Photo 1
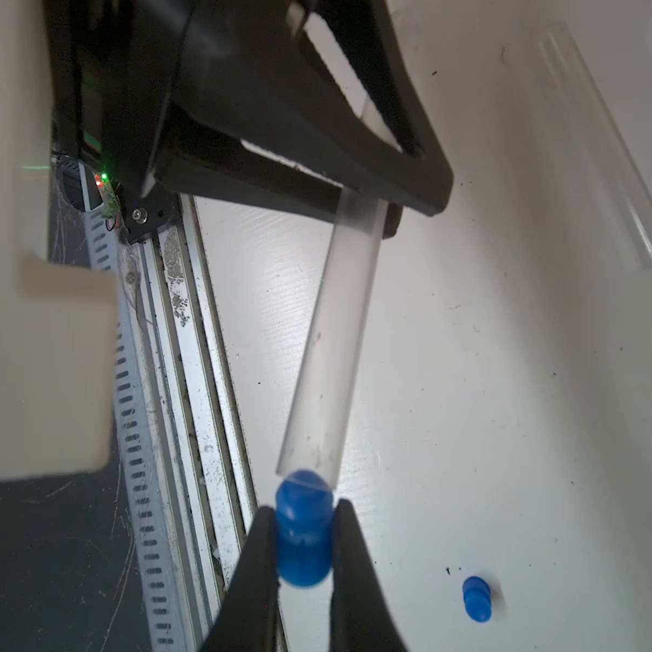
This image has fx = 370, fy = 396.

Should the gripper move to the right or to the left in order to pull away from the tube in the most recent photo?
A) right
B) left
B
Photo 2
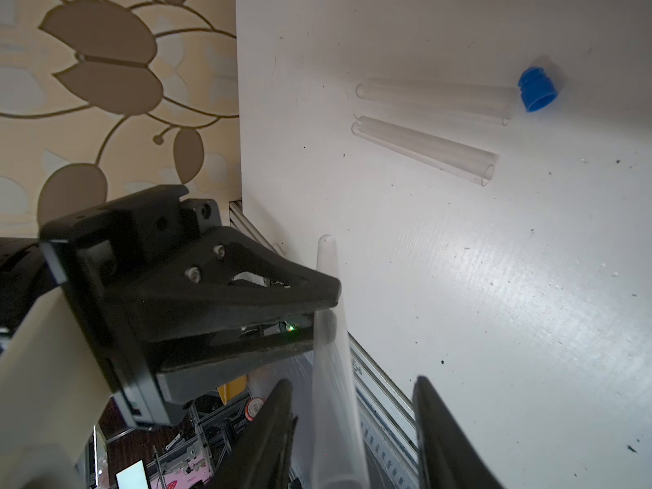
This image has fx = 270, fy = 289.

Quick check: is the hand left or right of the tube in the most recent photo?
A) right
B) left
B
